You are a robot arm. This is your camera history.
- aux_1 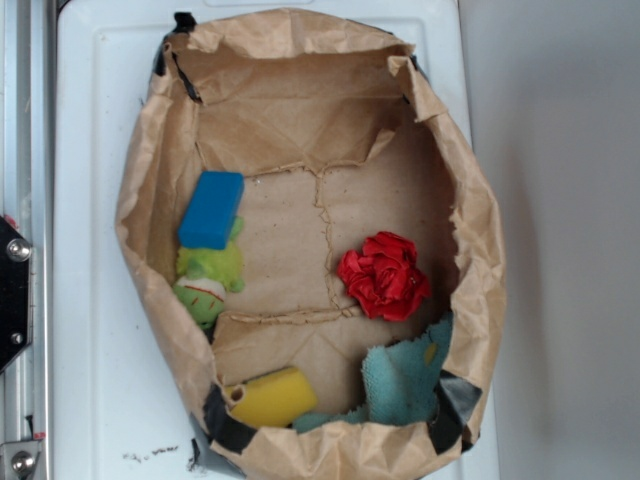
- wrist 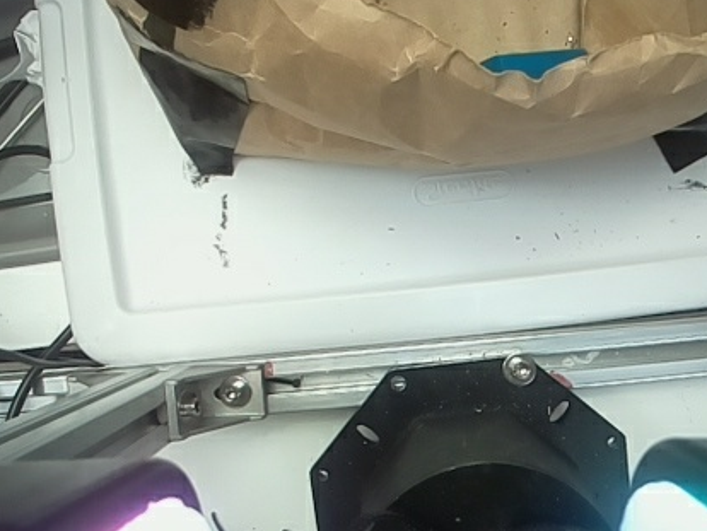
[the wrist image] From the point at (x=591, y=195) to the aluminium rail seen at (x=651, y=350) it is nine centimetres.
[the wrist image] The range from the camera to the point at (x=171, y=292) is thirty centimetres.
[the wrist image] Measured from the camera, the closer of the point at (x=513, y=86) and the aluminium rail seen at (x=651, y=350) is the point at (x=513, y=86).
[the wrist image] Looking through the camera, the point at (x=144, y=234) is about thirty centimetres away.
